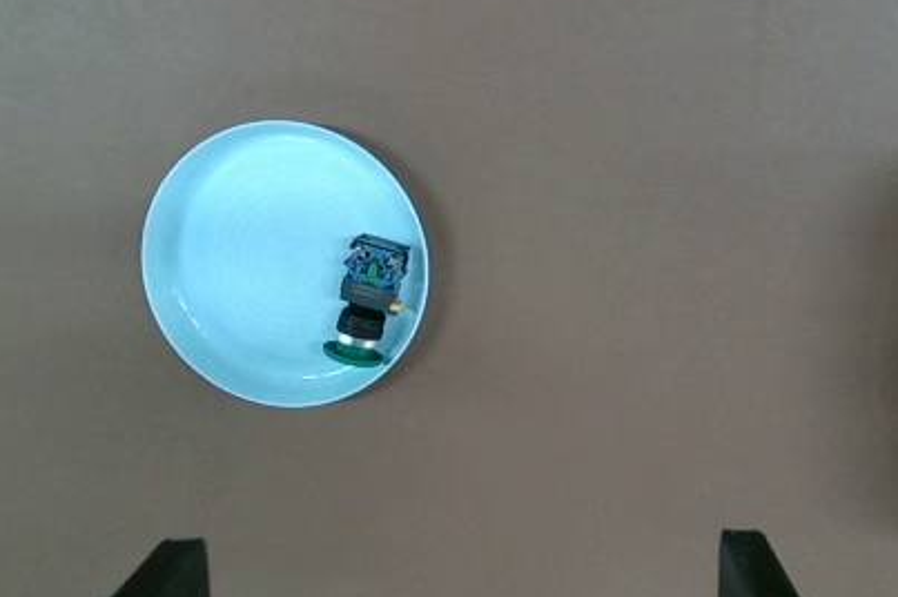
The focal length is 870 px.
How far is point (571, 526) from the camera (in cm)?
57.5
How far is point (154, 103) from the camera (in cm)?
55.0
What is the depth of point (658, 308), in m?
0.55
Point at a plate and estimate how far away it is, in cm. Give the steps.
Pixel: (217, 259)
Opposite edges: (181, 159), (390, 369)
Apparent span = sqrt((390 - 181)^2 + (369 - 159)^2) = 296 px
Physical span ≈ 18.6 cm
Distance from the camera = focal length * physical span / apparent span = 870 * 18.6 / 296 = 54.7 cm
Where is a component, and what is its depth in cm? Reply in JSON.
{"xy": [366, 297], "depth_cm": 52.7}
